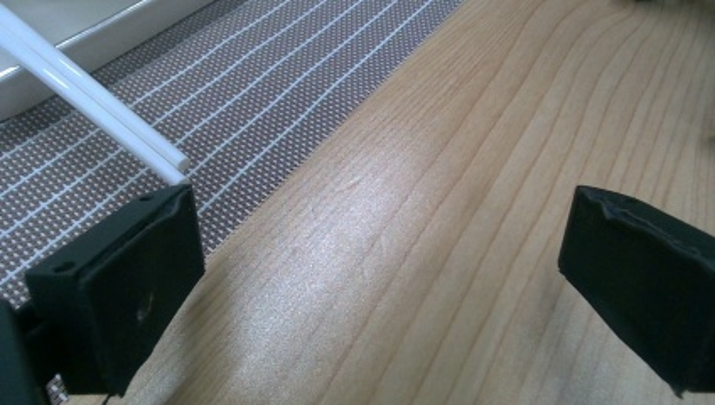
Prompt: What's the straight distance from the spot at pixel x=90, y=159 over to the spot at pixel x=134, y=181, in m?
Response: 0.018 m

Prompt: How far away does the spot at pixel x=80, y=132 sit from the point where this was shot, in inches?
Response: 4.9 in

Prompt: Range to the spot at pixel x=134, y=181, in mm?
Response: 117 mm

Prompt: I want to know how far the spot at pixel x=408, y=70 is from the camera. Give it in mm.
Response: 153 mm

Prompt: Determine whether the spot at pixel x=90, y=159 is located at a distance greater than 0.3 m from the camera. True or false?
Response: false

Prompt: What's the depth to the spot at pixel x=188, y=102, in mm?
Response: 134 mm

